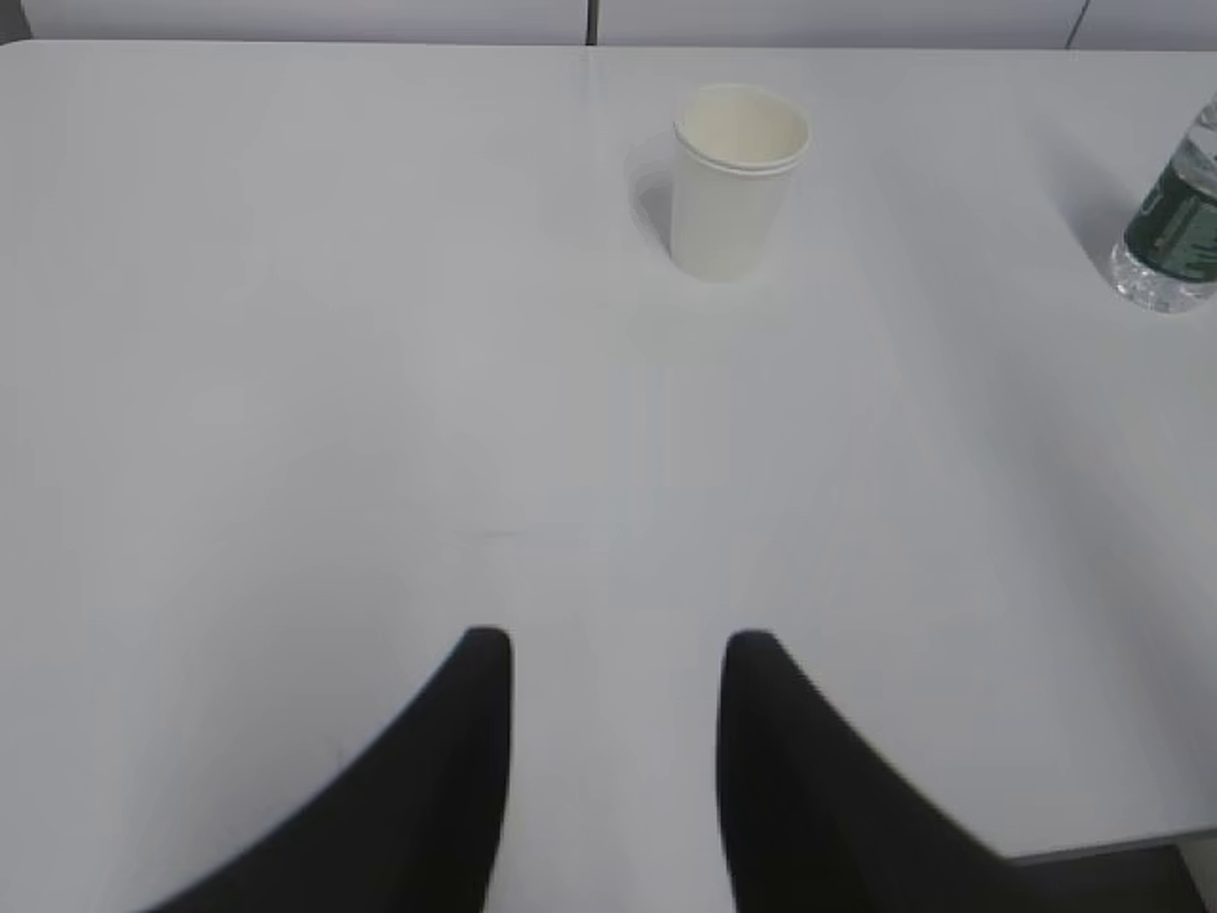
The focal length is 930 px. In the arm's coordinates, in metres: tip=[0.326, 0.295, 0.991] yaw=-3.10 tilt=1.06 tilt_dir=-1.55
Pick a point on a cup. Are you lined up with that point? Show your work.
Cup: pixel (736, 181)
Where the gripper would land, going straight down: below the image
Offset right in the image ≈ 0.063 m
Offset up in the image ≈ 0.333 m
Image right, in the arm's axes = (cos(yaw), sin(yaw)) = (cos(-3.10), sin(-3.10)) = (-0.999, -0.042)
Image up, in the arm's axes = (-sin(yaw), cos(yaw)) = (0.042, -0.999)
Move = offset right · image right + offset up · image up = 0.063 · (-0.999, -0.042) + 0.333 · (0.042, -0.999) = (-0.049, -0.335) m
Target = tip + move = (0.326, 0.295) + (-0.049, -0.335) = (0.277, -0.040) m
Length of the move = √((-0.049)² + (-0.335)²) = 0.339 m
Lined up (within 0.02 m)? 0.339 ≥ 0.02, so no
